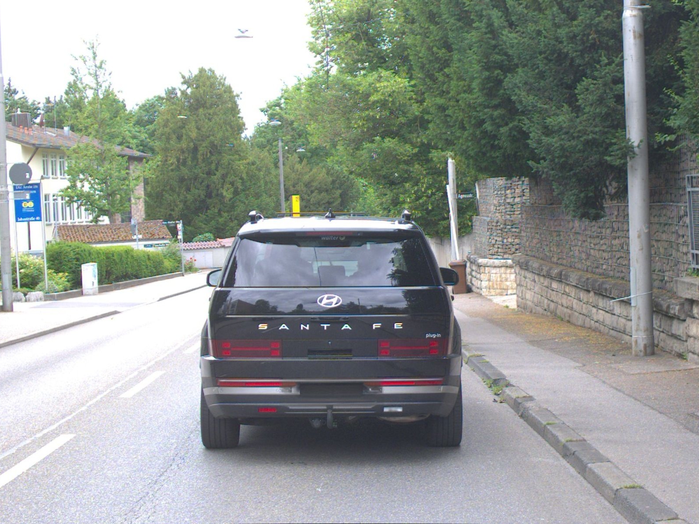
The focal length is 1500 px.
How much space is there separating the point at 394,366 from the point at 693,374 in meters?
5.89

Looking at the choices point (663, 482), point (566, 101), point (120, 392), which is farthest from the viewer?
point (566, 101)

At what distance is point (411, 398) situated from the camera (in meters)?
9.87

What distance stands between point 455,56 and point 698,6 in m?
6.76

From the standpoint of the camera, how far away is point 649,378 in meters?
15.0

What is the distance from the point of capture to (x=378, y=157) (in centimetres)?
5061

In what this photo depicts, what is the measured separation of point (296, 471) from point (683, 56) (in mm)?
8814

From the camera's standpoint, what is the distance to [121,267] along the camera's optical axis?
5926 centimetres

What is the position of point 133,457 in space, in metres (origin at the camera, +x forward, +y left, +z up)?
(11.07, 1.60, -1.44)

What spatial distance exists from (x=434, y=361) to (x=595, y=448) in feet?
4.72

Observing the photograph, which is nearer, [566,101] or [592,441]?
[592,441]

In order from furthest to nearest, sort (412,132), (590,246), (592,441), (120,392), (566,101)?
(412,132)
(590,246)
(566,101)
(120,392)
(592,441)

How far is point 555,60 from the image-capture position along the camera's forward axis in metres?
18.3

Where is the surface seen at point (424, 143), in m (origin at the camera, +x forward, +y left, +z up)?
(52.02, -2.60, 4.11)

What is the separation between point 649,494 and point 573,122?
8.90 metres

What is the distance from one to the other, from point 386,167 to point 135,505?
145 ft

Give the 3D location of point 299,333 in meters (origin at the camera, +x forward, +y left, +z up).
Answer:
(9.77, 0.33, -0.47)

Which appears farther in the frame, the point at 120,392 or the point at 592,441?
the point at 120,392

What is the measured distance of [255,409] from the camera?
32.4ft

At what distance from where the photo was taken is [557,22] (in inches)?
781

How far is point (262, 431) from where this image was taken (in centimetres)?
1053

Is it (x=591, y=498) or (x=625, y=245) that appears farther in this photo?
(x=625, y=245)

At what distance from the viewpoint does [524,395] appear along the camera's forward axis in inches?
557
